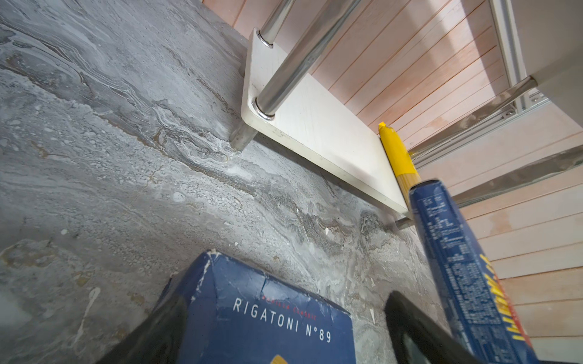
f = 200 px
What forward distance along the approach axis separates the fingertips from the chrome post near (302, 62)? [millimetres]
153 mm
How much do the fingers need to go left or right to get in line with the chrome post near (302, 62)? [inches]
0.7 in to the right
